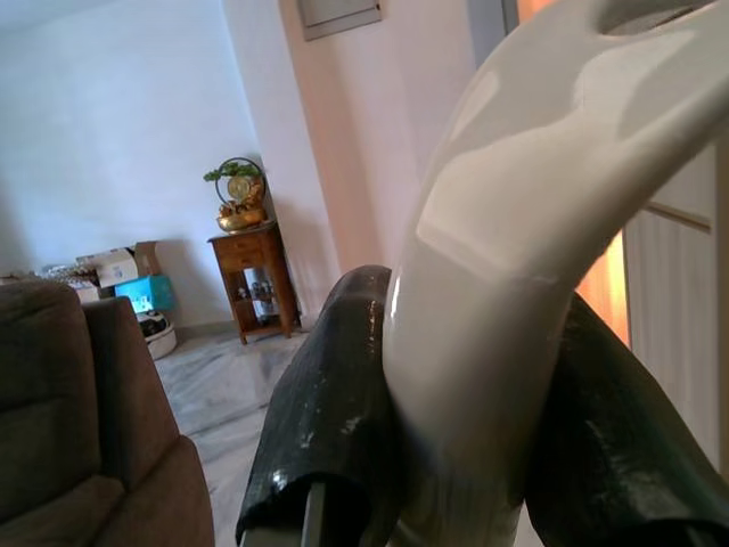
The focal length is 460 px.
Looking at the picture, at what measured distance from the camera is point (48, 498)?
2.810ft

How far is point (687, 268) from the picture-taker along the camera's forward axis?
0.88 m

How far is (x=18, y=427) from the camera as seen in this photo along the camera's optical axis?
845 mm

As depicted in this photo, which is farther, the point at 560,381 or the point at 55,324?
the point at 55,324

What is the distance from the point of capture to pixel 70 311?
916 mm

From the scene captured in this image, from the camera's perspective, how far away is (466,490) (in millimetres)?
62

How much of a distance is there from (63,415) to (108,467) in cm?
14.9

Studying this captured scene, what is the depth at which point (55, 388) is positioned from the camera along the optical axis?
871 millimetres

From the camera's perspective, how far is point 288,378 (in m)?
0.06

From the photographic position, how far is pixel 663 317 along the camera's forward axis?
3.181 feet

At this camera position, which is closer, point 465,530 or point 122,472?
point 465,530

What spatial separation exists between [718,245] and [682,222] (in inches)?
4.23

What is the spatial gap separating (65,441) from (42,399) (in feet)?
0.30

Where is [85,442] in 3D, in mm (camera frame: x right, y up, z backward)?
(-543, -343, -900)

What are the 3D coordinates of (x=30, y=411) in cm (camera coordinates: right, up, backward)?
(-61.7, -26.7, -85.3)

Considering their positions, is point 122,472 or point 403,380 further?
point 122,472

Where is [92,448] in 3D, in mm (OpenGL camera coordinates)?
(-537, -359, -912)

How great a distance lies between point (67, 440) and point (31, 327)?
0.23 metres

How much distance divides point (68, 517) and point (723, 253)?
123.8 cm

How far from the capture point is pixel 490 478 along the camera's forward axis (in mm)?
61

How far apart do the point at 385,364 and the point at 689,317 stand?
1.02 m
